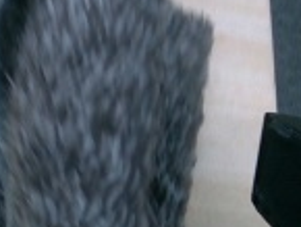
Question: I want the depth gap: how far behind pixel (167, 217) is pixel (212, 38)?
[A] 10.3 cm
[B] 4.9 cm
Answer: [B]

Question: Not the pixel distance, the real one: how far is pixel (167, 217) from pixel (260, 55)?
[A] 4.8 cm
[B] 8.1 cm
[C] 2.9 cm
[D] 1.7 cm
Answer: [B]

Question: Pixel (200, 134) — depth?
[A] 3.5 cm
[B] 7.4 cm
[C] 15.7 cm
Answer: [C]

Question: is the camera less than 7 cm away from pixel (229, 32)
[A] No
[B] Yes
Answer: [A]

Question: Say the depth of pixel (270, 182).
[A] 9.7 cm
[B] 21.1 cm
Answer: [A]

